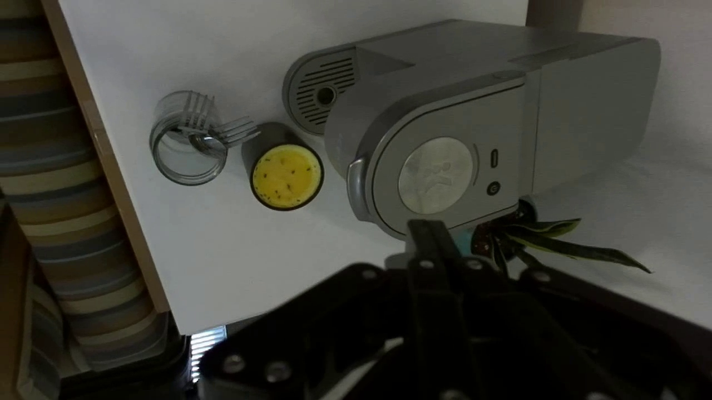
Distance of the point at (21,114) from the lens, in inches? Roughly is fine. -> 20 inches
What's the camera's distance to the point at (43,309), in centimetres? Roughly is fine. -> 60 centimetres
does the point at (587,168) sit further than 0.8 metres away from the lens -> No
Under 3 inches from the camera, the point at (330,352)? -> No
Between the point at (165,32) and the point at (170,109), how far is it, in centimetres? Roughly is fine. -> 11 centimetres
